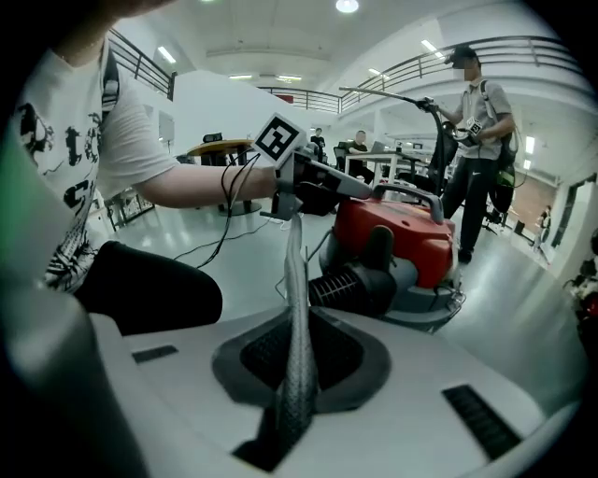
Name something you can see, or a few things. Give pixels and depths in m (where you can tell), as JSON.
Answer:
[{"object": "grey dust bag", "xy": [296, 266]}, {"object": "vacuum cleaner", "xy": [402, 234], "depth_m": 0.155}]

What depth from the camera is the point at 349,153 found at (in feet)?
7.902

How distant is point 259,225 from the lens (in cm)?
126.9

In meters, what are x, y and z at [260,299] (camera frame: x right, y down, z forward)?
(-0.201, 0.281, 0.592)

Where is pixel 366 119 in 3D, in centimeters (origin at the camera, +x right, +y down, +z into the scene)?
(225.8, -428.4, 398.8)

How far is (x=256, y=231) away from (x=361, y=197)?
41.66 inches

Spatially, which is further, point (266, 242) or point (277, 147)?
point (266, 242)

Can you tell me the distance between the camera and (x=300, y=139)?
18.7 cm

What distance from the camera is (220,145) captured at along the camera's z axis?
1.008 meters

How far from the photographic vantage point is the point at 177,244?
3.068 ft

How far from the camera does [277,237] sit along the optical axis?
3.525ft

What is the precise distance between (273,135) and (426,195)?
263mm

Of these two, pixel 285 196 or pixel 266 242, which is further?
pixel 266 242

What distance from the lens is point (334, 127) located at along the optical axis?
541.2 cm

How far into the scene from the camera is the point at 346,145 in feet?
8.229

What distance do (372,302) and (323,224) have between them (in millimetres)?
1183

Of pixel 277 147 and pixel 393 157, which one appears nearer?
pixel 277 147

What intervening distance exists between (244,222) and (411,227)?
1.386 m
